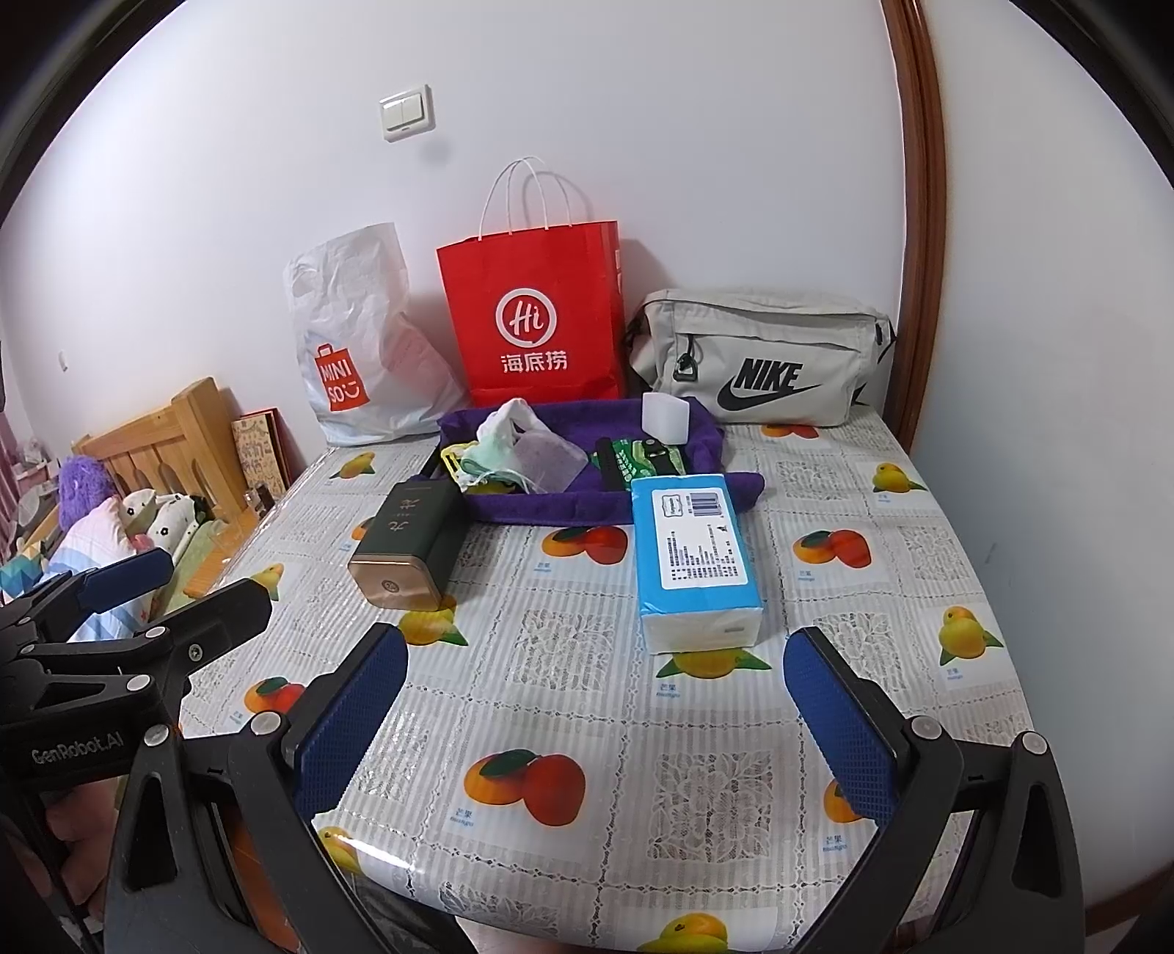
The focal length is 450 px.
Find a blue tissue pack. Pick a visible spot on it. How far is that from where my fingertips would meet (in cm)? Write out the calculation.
Where the fingertips would meet: pixel (600, 623), depth ≈ 12.9 cm
Blue tissue pack: pixel (694, 555), depth ≈ 33.8 cm
Ahead = object depth − fingertip depth = 33.8 − 12.9 = 20.9 cm
Right of the fingertips ≈ 7.3 cm
Down from the fingertips ≈ 0.6 cm
Distance = √(ahead² + right² + down²) = √(20.9² + 7.3² + 0.6²) = 22.1 cm
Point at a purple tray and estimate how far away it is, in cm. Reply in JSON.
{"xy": [558, 507], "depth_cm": 45.2}
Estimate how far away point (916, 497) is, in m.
0.445
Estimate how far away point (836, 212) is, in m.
0.521
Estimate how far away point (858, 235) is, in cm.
53.6
